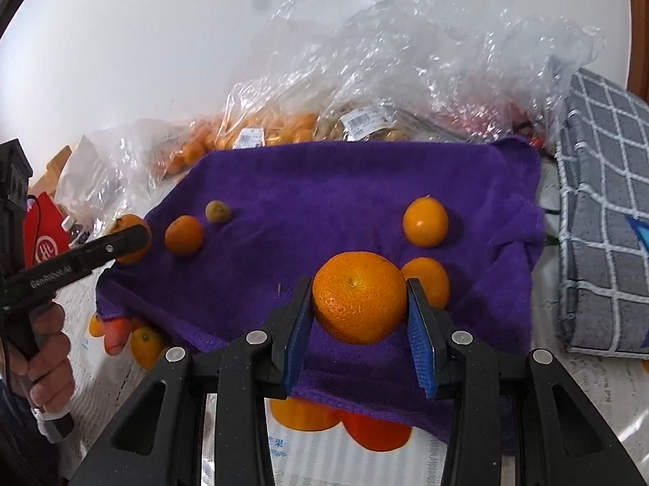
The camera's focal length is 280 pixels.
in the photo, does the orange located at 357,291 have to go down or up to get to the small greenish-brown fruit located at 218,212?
up
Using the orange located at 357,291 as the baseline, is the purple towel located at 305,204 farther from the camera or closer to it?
farther
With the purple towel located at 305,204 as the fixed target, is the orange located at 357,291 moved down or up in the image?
up
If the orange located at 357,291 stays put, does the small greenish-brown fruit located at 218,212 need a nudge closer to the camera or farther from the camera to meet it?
closer
